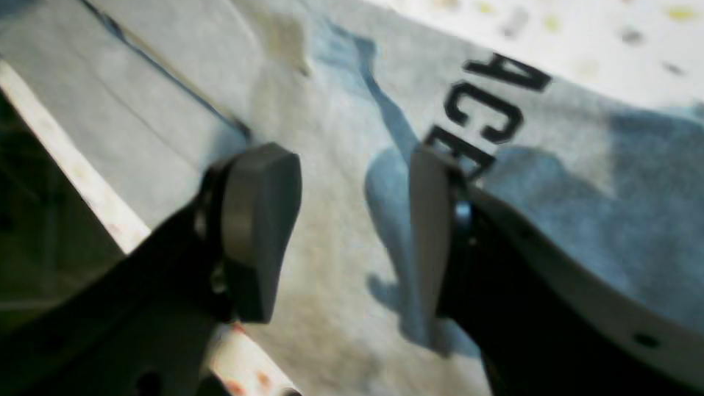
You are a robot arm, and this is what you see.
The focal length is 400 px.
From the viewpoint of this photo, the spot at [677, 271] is 16.5 centimetres away.
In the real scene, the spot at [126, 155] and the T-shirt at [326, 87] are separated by 16.5 centimetres, point to point.
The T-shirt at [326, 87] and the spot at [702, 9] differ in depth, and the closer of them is the spot at [702, 9].
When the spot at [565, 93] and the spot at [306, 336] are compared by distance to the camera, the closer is the spot at [565, 93].
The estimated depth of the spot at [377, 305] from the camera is 20.9 centimetres.
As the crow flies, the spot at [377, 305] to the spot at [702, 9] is 19.0 centimetres.
